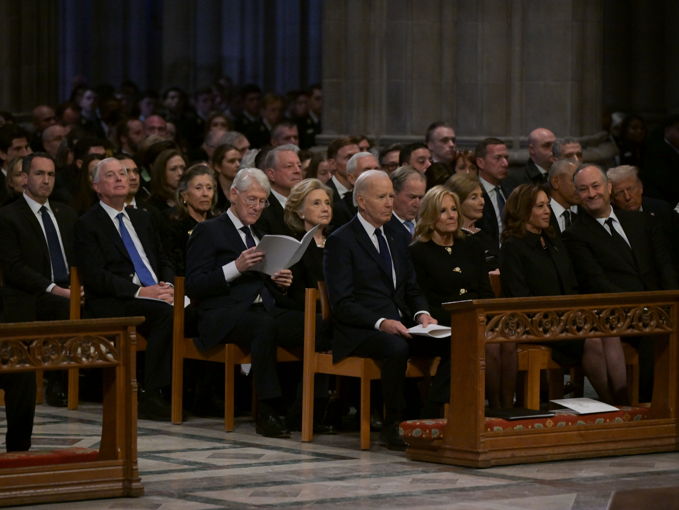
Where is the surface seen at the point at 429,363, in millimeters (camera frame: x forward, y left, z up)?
(14869, -506, -604)

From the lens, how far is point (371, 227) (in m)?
15.1

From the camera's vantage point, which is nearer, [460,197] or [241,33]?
[460,197]

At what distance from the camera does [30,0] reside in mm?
33237

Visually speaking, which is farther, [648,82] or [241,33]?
[241,33]

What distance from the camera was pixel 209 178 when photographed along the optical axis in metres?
17.4

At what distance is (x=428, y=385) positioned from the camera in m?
15.8

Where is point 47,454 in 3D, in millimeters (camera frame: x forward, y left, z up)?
(12074, 1328, -904)

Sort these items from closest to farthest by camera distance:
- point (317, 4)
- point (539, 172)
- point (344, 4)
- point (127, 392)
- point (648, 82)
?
point (127, 392)
point (539, 172)
point (344, 4)
point (648, 82)
point (317, 4)

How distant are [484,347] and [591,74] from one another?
11.5 m

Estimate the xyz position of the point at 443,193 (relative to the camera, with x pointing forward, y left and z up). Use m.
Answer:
(15.18, -0.60, 0.35)

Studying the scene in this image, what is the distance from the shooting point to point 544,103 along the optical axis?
2424 cm

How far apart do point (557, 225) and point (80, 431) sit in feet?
12.6

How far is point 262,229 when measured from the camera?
55.4ft

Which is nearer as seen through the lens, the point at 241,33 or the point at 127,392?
the point at 127,392

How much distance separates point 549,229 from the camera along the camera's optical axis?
1594 cm

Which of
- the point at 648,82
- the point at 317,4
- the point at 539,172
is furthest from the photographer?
the point at 317,4

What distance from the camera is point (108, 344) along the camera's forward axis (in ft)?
39.2

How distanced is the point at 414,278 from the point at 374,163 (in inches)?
146

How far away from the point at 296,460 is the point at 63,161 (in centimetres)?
890

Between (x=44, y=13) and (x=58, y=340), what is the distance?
22384mm

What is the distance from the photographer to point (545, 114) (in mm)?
24194

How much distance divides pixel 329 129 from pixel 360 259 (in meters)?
10.2
